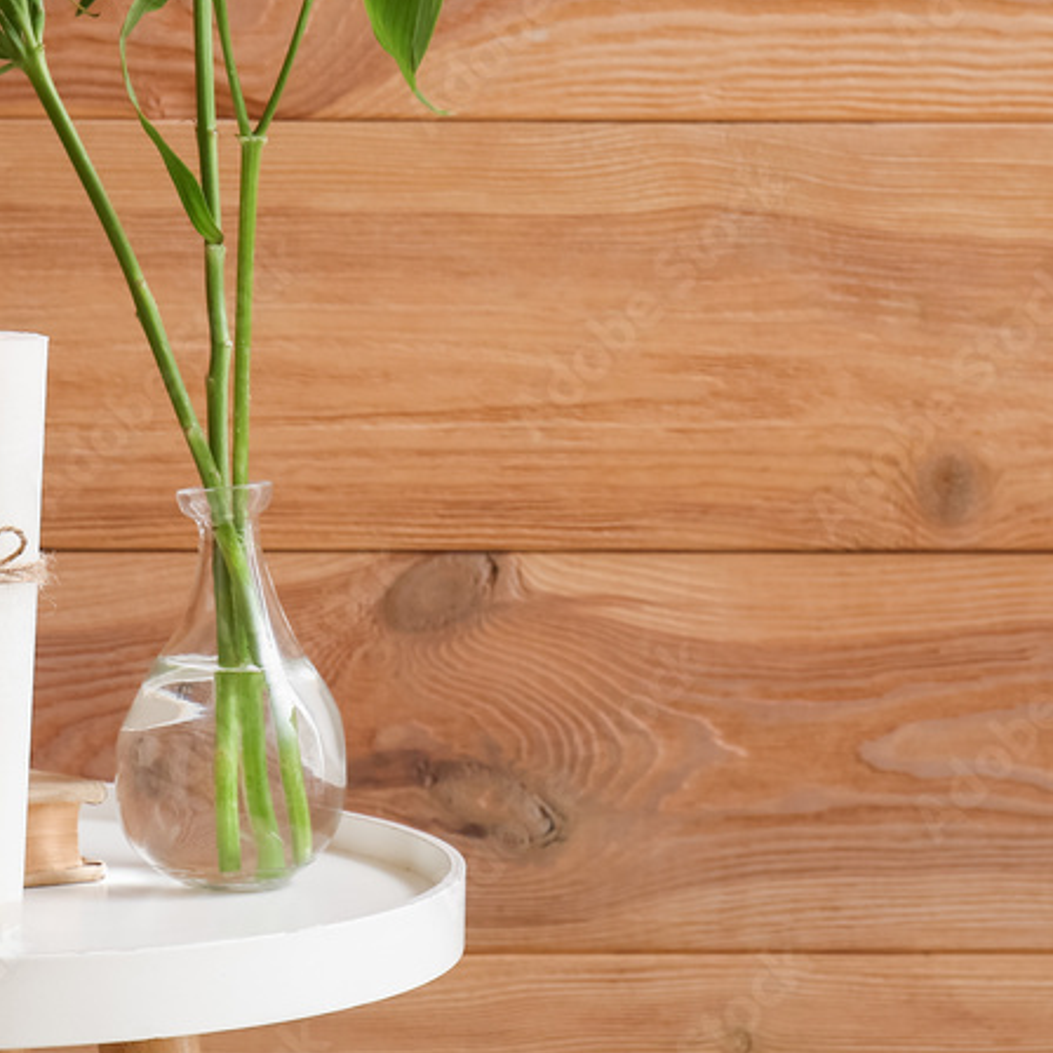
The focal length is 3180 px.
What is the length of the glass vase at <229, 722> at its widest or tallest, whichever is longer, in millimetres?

162 millimetres

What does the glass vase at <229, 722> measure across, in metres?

0.087 metres

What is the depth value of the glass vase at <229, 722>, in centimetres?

128.0 centimetres

